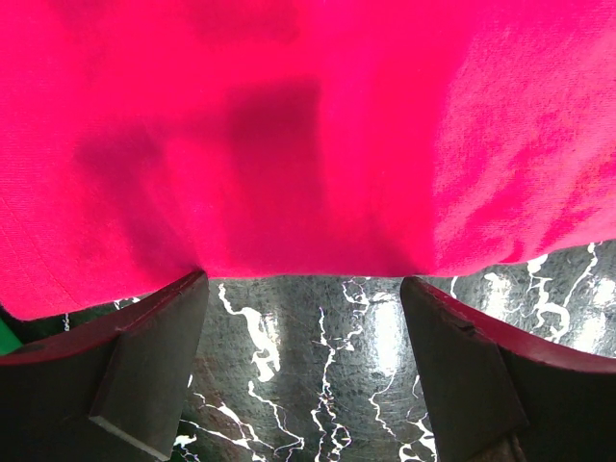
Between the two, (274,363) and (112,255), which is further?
(274,363)

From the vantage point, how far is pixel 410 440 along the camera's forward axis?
0.235 m

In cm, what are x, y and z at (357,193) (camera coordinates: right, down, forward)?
(1.6, -1.3, 12.4)

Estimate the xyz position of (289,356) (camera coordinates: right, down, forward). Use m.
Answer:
(-0.010, 0.060, 0.185)

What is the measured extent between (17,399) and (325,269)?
10.0cm

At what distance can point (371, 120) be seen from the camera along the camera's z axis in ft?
0.367

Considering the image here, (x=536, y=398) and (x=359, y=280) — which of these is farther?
(x=359, y=280)

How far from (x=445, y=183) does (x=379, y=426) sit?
0.168 metres

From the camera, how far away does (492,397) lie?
7.6cm

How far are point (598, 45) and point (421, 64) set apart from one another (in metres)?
0.050

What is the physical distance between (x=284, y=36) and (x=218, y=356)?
14.4cm

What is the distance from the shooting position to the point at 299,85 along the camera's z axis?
0.349ft

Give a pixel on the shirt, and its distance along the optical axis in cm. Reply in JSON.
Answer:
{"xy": [308, 125], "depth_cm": 11.2}

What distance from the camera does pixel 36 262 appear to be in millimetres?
128

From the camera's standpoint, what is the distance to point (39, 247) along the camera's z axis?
0.415ft

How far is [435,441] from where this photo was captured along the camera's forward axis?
0.110 meters

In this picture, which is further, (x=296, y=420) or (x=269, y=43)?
(x=296, y=420)

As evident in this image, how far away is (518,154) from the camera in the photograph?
119 mm
